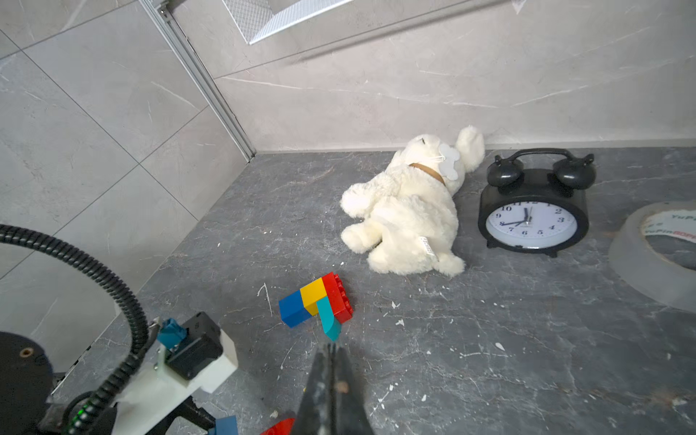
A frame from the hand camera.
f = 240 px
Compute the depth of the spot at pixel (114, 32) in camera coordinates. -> approximately 56.0 centimeters
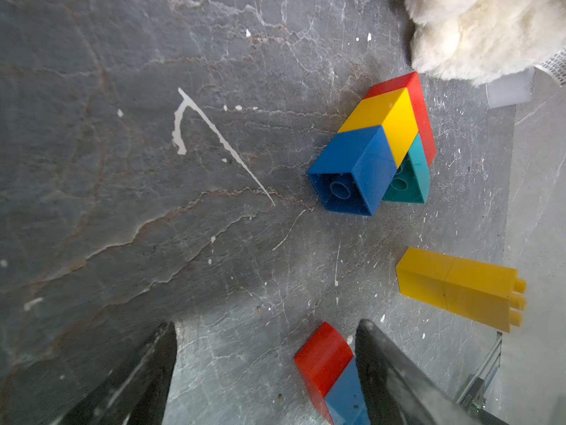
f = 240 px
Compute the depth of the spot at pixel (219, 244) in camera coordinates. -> approximately 11.4 centimeters
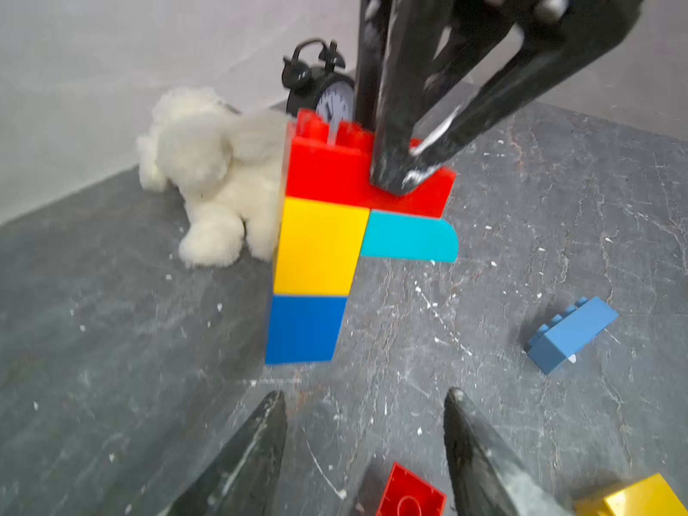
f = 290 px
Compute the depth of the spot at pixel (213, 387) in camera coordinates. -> approximately 22.9 centimeters
